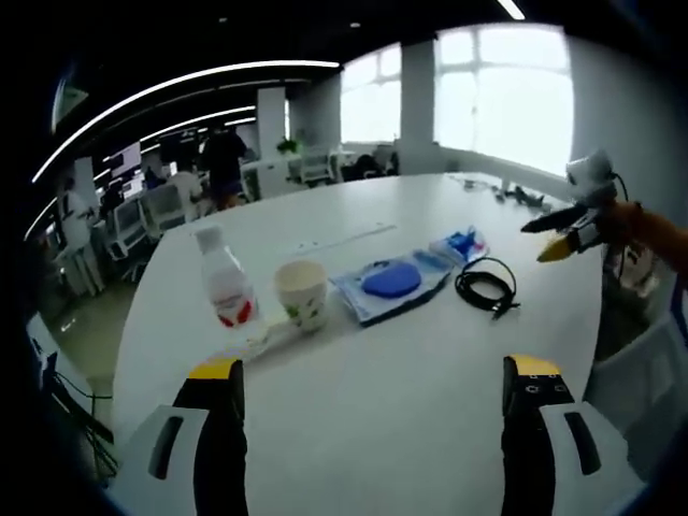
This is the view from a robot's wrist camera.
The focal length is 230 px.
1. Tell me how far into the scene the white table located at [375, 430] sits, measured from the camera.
approx. 0.187 metres
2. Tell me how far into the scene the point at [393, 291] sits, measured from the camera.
approx. 0.358 metres
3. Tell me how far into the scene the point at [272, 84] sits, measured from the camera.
approx. 3.811 metres
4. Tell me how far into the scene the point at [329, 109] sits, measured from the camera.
approx. 4.032 metres
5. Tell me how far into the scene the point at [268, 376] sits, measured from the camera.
approx. 0.237 metres
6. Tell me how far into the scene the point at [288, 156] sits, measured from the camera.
approx. 2.958 metres
